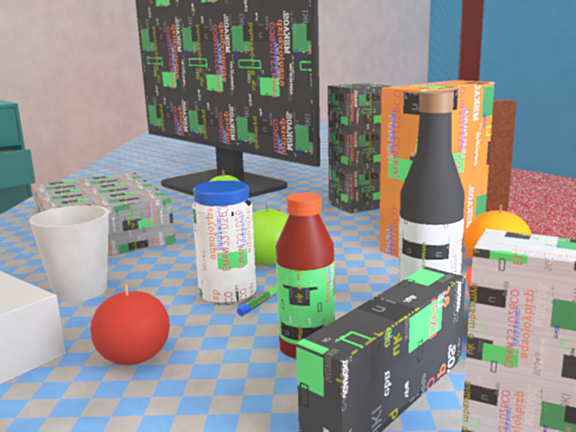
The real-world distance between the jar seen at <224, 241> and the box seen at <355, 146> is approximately 0.38 meters.
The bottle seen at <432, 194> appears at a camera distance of 0.52 meters.
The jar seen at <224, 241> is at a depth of 0.62 meters.
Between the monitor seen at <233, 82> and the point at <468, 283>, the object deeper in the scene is the monitor seen at <233, 82>.
